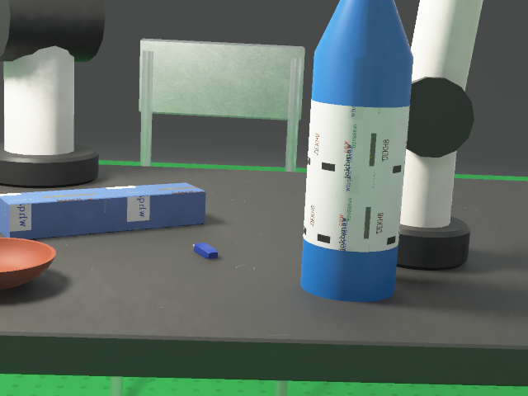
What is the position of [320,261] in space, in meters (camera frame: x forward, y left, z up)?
(0.686, -0.044, -0.049)

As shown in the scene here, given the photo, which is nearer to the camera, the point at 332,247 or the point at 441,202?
the point at 332,247

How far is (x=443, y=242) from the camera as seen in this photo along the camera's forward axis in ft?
2.53

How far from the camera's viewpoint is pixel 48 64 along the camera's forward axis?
1.04 meters

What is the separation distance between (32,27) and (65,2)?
50 millimetres

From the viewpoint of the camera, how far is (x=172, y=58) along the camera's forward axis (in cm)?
226.9

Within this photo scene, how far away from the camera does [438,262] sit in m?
0.77

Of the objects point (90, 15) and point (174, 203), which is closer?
point (174, 203)

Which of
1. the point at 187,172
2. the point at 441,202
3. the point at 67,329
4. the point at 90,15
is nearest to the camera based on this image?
the point at 67,329

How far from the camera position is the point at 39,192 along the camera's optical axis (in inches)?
33.52

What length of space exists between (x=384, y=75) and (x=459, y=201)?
46.7 centimetres

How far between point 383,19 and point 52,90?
51.8 cm

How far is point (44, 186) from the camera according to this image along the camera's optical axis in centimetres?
103.7

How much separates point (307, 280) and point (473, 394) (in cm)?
170.5

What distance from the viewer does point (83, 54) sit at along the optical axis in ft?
3.51

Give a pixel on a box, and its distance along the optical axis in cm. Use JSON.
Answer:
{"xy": [100, 210], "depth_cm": 84.3}

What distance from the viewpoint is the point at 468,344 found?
0.61 meters

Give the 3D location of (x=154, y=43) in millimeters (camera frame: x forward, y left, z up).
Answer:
(2262, 279, 394)
